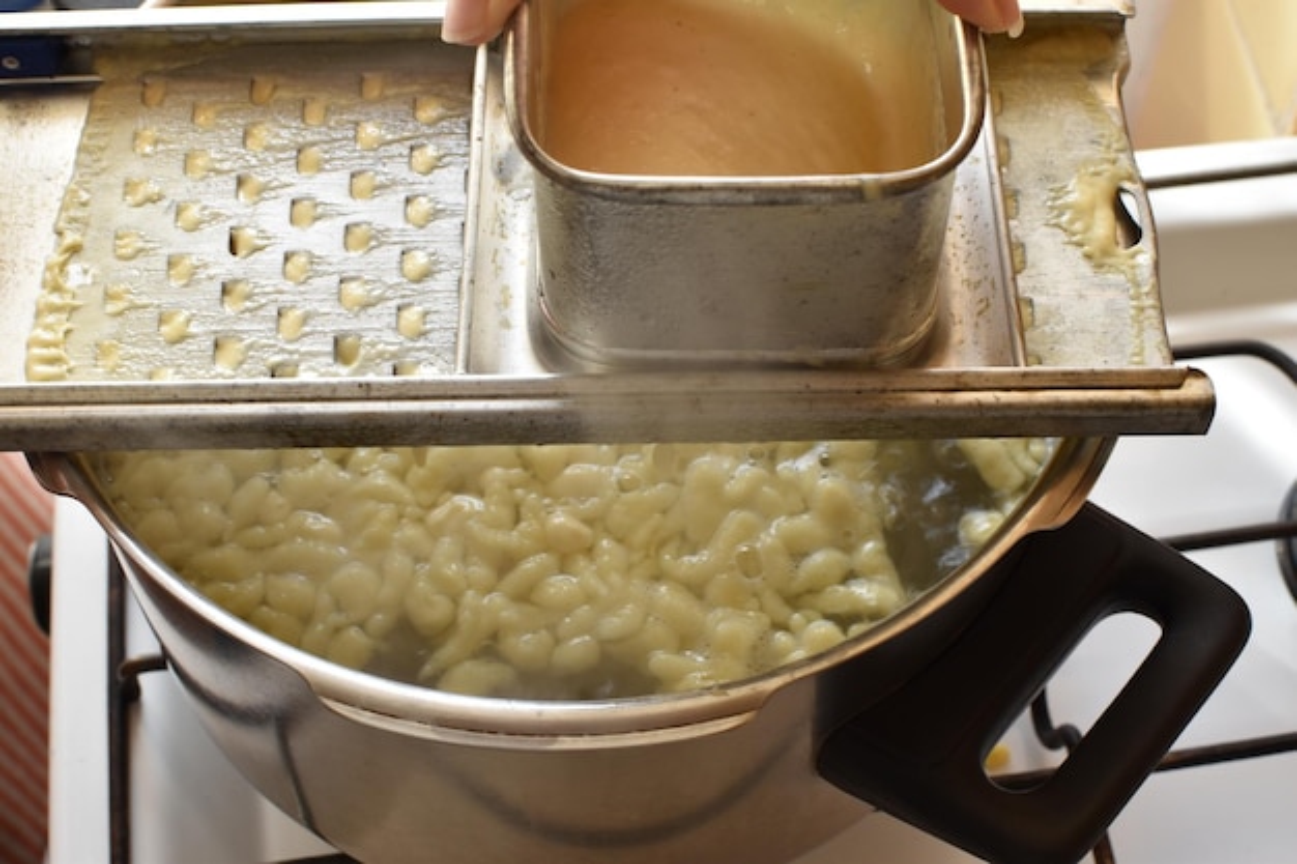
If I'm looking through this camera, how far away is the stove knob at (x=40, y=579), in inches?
27.0in
